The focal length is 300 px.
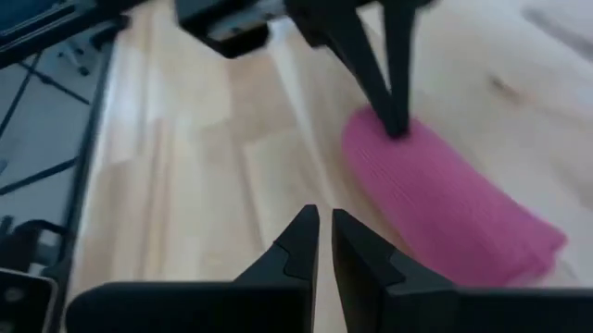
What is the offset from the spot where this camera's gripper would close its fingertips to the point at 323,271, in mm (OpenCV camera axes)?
(3, 36, 50)

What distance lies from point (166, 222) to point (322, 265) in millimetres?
115

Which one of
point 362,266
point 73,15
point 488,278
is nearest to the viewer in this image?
point 362,266

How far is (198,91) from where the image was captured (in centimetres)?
27.7

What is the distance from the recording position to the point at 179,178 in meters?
0.226

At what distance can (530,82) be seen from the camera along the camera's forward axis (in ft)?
0.603

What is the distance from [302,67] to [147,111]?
152mm

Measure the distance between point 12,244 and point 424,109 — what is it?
27.8 cm

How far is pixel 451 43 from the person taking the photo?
219mm

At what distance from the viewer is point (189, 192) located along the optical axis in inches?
8.46

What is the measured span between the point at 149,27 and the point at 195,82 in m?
0.164

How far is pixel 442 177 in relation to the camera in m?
0.128

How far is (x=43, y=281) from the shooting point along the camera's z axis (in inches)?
7.28

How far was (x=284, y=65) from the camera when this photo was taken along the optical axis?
0.855 ft

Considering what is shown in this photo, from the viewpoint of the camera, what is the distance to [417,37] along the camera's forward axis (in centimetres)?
23.2

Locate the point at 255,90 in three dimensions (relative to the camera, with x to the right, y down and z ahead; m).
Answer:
(-0.036, -0.066, 0.254)

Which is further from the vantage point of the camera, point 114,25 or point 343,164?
point 114,25

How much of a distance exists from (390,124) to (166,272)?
0.158 m

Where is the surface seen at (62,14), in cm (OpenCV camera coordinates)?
(-35.5, -23.3, 44.8)

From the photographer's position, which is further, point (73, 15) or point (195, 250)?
point (73, 15)

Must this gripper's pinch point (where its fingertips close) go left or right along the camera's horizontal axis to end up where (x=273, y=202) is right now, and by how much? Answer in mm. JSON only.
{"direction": "left", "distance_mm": 26}

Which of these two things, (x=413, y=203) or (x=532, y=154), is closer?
(x=413, y=203)

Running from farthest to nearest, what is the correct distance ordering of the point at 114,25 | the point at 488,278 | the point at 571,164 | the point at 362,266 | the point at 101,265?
the point at 114,25
the point at 101,265
the point at 571,164
the point at 488,278
the point at 362,266

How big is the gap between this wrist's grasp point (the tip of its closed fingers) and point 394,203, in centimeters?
4.4

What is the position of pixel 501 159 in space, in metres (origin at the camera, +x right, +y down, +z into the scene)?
(0.112, -0.005, 0.164)

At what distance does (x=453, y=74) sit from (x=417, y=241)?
13.4cm

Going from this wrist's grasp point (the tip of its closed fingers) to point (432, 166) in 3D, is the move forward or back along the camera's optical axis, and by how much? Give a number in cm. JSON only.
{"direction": "forward", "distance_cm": 2.3}
